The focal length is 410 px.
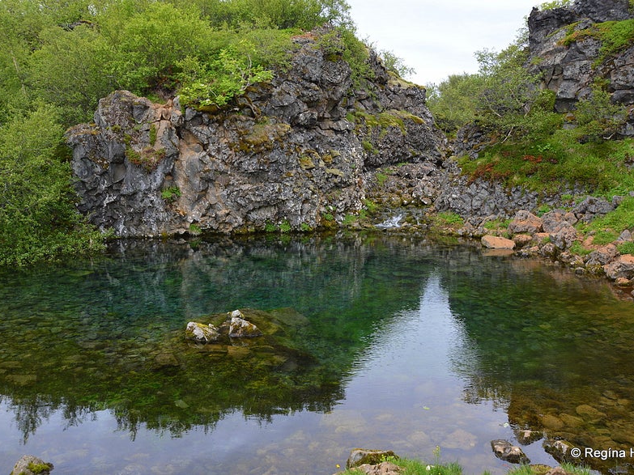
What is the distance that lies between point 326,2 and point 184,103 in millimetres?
31229

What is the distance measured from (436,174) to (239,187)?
105 ft

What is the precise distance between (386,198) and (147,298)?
125 ft

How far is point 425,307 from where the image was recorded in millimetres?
24042

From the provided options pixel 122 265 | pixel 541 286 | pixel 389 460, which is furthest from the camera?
pixel 122 265

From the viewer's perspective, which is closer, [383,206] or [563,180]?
[563,180]

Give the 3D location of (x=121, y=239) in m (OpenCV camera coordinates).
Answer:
(-19.54, 0.24, 41.60)

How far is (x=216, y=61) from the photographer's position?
46.2 meters

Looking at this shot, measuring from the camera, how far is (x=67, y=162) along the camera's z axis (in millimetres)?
40077

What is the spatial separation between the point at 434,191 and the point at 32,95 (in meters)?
48.7

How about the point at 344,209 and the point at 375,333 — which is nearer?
the point at 375,333

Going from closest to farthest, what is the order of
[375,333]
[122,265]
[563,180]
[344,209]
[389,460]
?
1. [389,460]
2. [375,333]
3. [122,265]
4. [563,180]
5. [344,209]

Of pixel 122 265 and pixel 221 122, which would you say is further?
pixel 221 122

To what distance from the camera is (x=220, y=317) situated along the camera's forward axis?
2152 cm

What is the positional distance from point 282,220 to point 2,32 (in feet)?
141

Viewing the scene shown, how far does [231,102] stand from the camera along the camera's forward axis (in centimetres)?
4409

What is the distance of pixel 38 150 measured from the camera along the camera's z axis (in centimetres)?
3491

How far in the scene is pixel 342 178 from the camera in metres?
51.0

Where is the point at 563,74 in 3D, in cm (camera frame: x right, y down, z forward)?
(2952, -1944, 4894)

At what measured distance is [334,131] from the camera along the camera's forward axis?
5416cm

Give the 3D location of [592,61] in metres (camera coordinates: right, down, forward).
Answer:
(32.21, -20.55, 47.86)

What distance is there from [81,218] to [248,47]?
82.1 ft

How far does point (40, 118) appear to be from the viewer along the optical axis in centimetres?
3661
